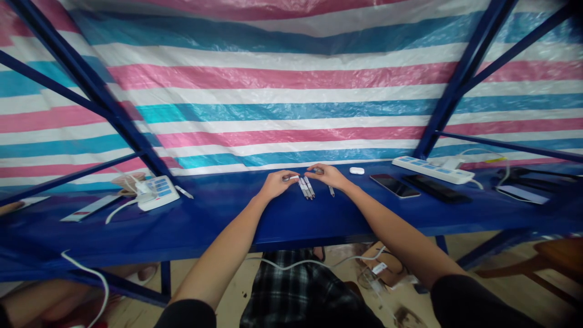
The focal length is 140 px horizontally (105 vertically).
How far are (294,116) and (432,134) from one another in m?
0.573

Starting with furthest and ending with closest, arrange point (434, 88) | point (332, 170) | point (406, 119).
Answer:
point (406, 119), point (434, 88), point (332, 170)

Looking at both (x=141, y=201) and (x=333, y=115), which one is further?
(x=333, y=115)

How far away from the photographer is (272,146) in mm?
620

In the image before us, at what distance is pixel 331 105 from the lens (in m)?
0.553

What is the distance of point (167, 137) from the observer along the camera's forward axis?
1.858 ft

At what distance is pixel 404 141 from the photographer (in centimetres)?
65.2

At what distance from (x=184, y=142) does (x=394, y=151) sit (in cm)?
94.8

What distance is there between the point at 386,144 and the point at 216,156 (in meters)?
0.778

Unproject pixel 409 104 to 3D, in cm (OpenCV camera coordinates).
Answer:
(45.1, -30.6, 54.5)

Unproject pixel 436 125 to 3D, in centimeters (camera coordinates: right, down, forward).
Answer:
(57.6, -20.7, 56.5)

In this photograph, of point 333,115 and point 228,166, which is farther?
point 228,166

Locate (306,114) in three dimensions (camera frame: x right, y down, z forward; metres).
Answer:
(0.060, -0.258, 0.558)

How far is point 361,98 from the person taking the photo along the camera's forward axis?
1.829 ft

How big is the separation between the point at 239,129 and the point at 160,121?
11.18 inches

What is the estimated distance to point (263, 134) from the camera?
59.5 centimetres

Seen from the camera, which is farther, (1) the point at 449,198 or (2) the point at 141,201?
(1) the point at 449,198

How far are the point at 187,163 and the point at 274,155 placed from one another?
399 millimetres

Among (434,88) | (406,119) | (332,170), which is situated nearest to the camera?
(332,170)

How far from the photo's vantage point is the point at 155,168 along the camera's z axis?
0.594 meters

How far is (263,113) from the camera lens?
541 millimetres

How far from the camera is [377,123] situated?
0.609 meters

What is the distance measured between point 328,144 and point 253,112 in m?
0.360
